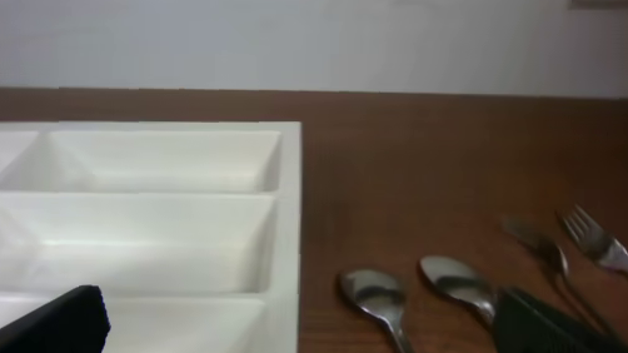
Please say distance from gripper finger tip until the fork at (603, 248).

363 mm

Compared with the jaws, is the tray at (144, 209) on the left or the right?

Left

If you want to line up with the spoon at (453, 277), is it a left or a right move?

Right

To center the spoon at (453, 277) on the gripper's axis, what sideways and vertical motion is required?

Right 123 mm / down 146 mm

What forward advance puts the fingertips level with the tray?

213 mm

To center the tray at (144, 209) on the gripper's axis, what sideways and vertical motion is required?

Left 126 mm / down 107 mm

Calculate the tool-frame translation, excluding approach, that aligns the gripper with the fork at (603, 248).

Right 261 mm / down 141 mm

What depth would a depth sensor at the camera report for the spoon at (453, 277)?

317 mm

